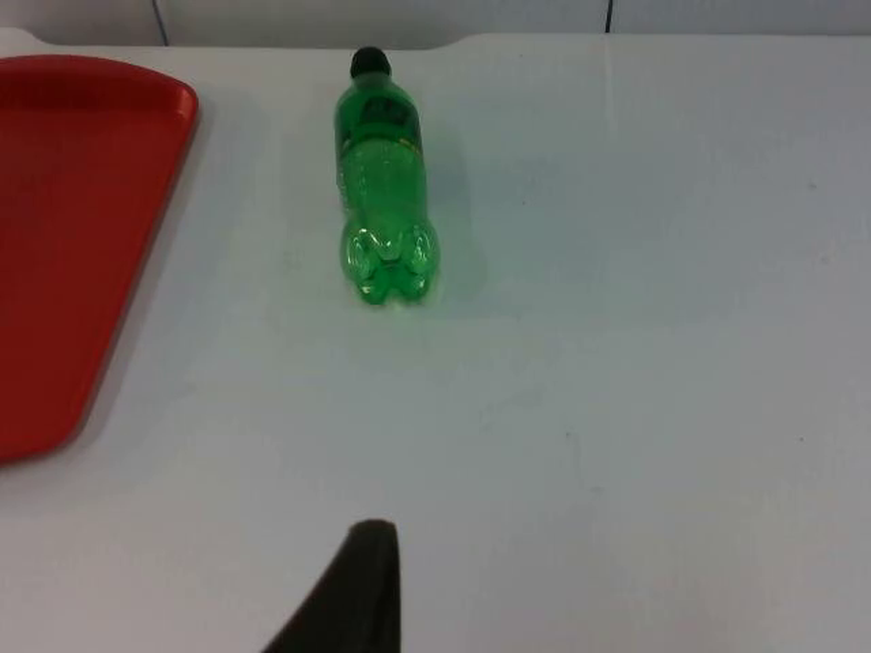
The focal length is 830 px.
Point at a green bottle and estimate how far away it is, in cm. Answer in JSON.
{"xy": [388, 237], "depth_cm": 49.9}
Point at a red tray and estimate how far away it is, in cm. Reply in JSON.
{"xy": [95, 129], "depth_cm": 65.2}
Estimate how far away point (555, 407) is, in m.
0.469
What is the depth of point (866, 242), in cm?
54.6
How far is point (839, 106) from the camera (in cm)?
64.3
